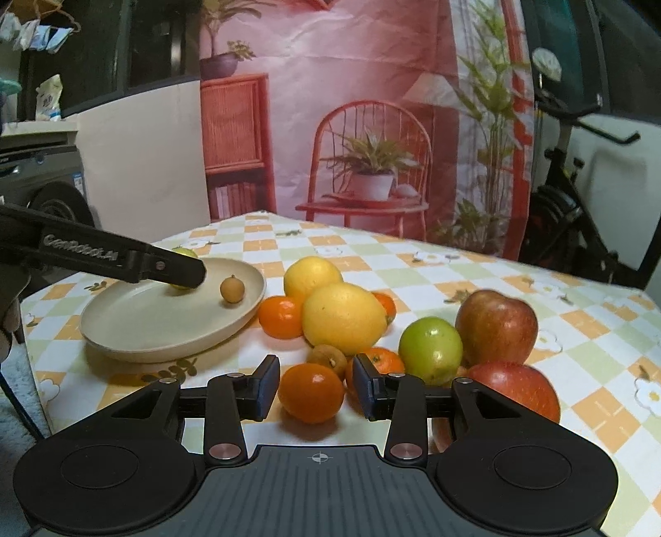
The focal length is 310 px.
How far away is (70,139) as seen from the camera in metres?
0.918

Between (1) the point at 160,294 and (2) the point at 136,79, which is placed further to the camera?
(2) the point at 136,79

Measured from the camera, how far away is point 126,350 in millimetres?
195

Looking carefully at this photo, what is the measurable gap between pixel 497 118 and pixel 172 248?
1.174 m

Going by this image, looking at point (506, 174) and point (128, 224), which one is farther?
point (128, 224)

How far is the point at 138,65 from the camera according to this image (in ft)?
3.263

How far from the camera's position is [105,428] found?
0.056 m

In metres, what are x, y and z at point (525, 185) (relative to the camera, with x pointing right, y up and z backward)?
(0.874, 0.430, -1.015)

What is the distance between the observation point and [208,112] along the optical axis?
784mm

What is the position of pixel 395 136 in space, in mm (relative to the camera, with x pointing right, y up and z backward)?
(260, 497, -900)

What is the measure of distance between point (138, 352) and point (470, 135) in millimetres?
1169

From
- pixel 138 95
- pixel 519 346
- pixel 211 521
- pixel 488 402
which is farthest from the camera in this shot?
pixel 138 95

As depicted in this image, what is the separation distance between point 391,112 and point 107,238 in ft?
3.244

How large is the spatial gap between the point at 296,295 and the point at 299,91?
2.647 ft

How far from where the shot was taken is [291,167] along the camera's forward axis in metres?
0.903

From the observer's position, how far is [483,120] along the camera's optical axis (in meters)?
0.896

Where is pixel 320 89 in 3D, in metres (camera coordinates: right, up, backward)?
(0.013, 0.610, -0.804)

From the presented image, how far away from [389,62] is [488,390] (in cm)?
105.2

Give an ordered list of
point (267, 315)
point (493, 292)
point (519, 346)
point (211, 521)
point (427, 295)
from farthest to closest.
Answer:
point (427, 295) → point (267, 315) → point (493, 292) → point (519, 346) → point (211, 521)

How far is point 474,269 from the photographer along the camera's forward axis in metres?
0.393

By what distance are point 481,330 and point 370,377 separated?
0.122m

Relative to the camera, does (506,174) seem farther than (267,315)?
Yes

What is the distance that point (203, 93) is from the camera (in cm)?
75.7
